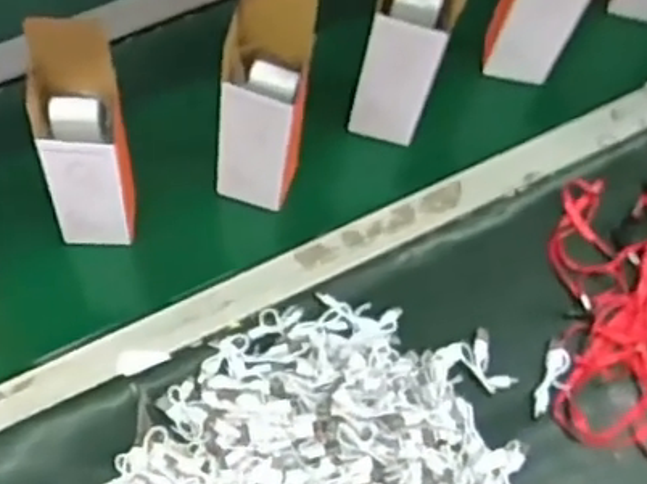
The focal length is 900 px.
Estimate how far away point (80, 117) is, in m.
0.71
